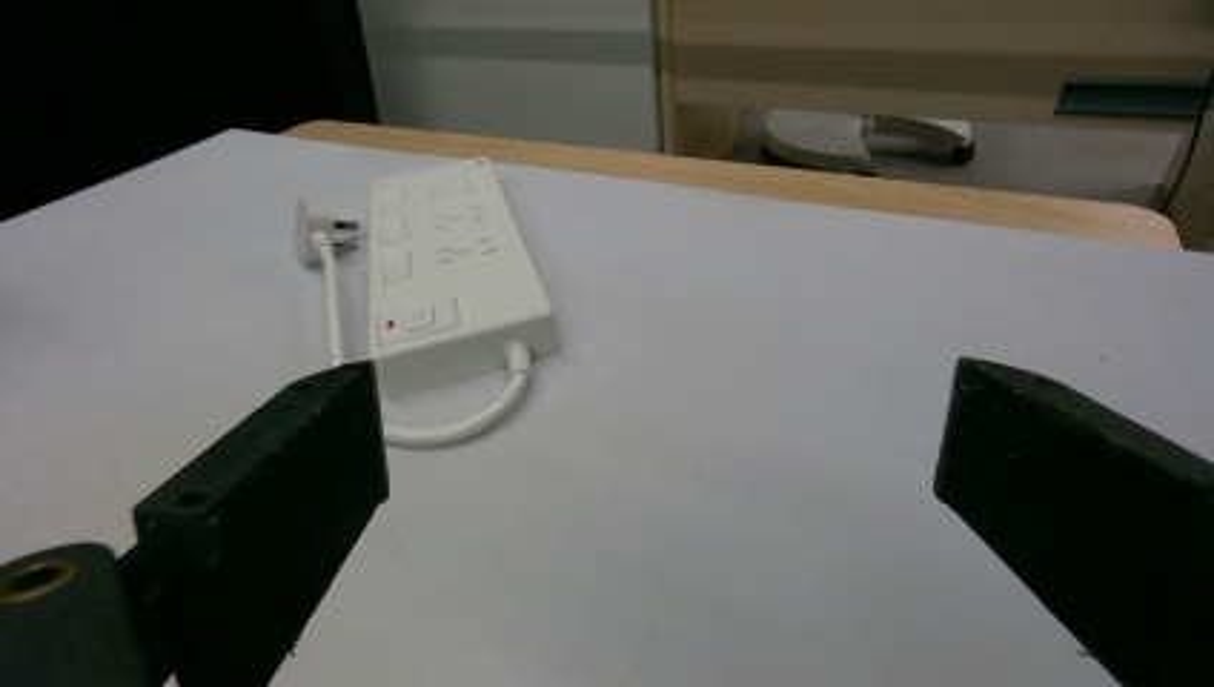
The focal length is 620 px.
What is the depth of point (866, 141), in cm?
189.5
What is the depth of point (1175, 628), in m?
0.061
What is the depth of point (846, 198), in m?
0.443
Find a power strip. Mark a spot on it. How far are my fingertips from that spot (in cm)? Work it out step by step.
Where the fingertips would meet: at (655, 379), depth: about 11.2 cm
Power strip: at (462, 304), depth: about 30.0 cm
Forward = object depth - fingertip depth = 30.0 - 11.2 = 18.8 cm
Right of the fingertips: about -7.8 cm
Down from the fingertips: about -2.5 cm
Straight-line distance = sqrt(forward^2 + right^2 + down^2) = sqrt(18.8^2 + (-7.8)^2 + (-2.5)^2) = 20.5 cm
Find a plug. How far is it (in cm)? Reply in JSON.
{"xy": [313, 218], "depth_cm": 37.7}
